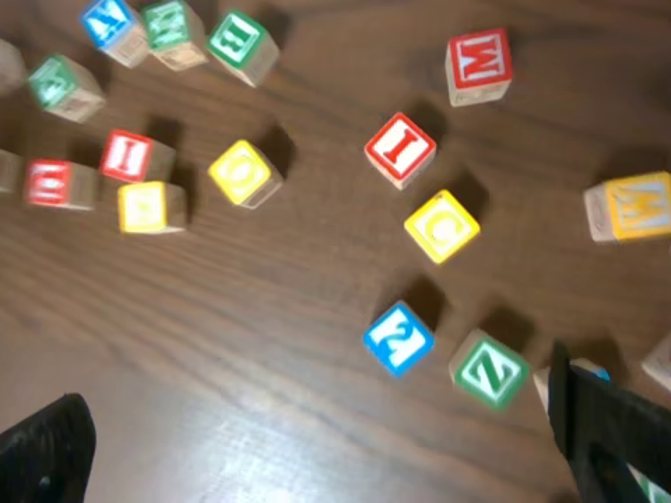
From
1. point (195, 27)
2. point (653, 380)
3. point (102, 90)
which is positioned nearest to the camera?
point (653, 380)

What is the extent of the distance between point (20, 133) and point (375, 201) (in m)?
0.28

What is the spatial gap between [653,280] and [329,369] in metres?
0.19

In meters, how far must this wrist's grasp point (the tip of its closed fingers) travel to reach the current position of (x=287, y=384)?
0.21

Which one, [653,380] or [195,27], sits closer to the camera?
[653,380]

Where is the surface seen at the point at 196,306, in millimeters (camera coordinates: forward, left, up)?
(307, 96, -38)

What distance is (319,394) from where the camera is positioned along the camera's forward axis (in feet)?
0.96

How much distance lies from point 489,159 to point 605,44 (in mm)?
91

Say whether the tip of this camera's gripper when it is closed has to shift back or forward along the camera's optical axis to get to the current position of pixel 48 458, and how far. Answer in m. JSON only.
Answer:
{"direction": "back", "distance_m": 0.018}

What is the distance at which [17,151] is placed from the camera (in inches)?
13.15

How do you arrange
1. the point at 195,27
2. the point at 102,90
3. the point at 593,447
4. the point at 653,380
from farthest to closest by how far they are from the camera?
1. the point at 102,90
2. the point at 195,27
3. the point at 653,380
4. the point at 593,447

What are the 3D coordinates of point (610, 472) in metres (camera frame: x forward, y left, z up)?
(0.084, -0.049, -0.040)

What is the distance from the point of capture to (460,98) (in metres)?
0.27

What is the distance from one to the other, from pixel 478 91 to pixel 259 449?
0.26 metres

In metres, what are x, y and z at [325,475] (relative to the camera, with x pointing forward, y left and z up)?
(0.292, 0.007, -0.144)

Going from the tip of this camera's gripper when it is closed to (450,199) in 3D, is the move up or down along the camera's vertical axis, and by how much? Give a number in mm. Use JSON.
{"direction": "up", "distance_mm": 63}

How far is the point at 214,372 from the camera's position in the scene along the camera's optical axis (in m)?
0.30

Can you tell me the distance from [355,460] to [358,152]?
0.20m

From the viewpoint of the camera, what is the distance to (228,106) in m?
0.31

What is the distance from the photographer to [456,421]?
11.00 inches

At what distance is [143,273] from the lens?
314mm

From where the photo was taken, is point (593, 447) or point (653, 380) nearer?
point (593, 447)

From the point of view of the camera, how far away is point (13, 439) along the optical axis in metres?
0.07

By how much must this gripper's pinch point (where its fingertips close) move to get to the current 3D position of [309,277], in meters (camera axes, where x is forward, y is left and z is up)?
(0.200, 0.011, 0.018)

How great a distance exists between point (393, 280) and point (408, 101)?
0.369 feet

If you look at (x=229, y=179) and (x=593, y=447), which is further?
(x=229, y=179)

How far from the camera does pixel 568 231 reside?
0.27 m
